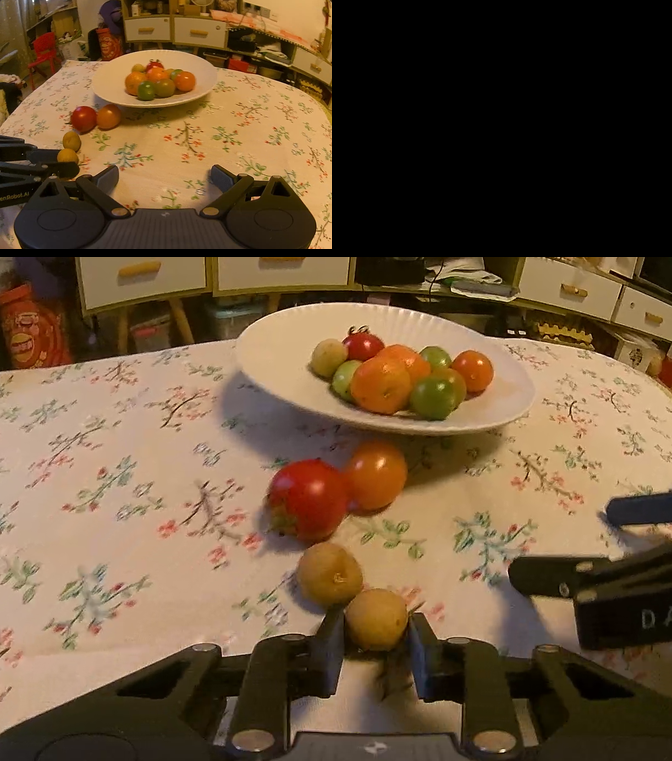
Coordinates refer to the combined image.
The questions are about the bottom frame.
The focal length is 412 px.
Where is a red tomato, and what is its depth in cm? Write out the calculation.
Position in the image: (308, 498)
Edge pixels: (271, 479), (343, 518)
Span in the image = √((343 − 271)² + (518 − 479)²) = 82 px
Physical span ≈ 3.7 cm
Depth = focal length × physical span / span in the image = 412 × 3.7 / 82 = 18.6 cm
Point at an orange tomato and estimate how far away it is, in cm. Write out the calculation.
Position in the image: (377, 474)
Edge pixels: (370, 441), (383, 509)
Span in the image = √((383 − 370)² + (509 − 441)²) = 69 px
Physical span ≈ 3.6 cm
Depth = focal length × physical span / span in the image = 412 × 3.6 / 69 = 21.5 cm
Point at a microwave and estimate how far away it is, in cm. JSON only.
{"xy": [668, 263], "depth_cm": 100.8}
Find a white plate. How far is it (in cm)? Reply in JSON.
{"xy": [288, 370], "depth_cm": 26.1}
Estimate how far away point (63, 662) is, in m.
0.131
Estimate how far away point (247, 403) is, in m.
0.268
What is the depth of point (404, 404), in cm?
23.9
